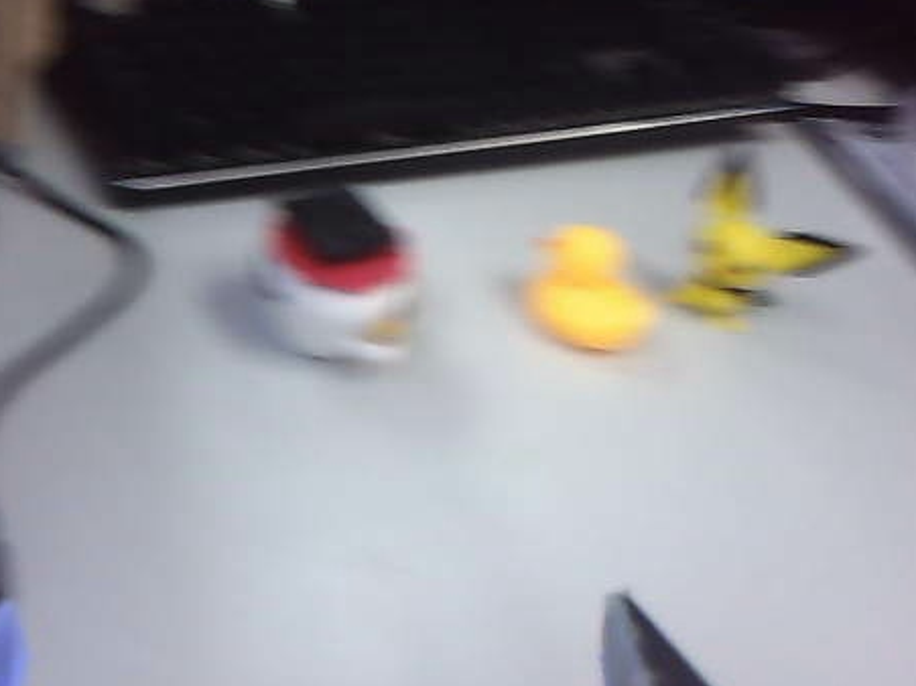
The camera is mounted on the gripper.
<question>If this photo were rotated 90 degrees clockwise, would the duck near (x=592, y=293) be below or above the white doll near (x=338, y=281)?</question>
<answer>Below</answer>
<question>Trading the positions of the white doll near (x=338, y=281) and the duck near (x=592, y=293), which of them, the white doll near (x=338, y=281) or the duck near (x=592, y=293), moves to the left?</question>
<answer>The duck</answer>
